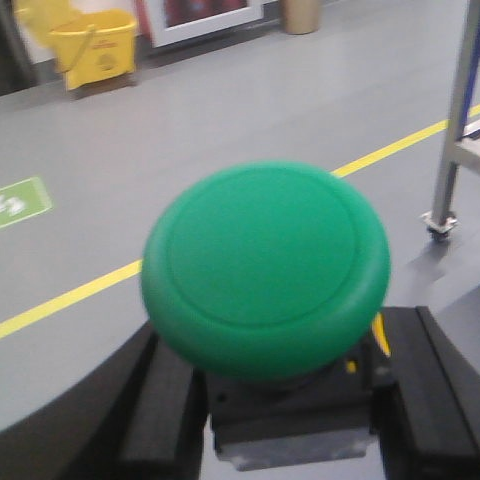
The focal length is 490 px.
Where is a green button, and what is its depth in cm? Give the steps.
Location: (265, 267)
Edges: (142, 271), (388, 271)
Size in pixels = 388 − 142 = 246 px
Real size ≈ 4.1 cm
Depth = focal length × real size ÷ size in pixels = 490 × 4.1 ÷ 246 = 8.2 cm
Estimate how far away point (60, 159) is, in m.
2.193
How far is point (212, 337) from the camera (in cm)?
7.6
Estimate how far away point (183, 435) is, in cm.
8.7
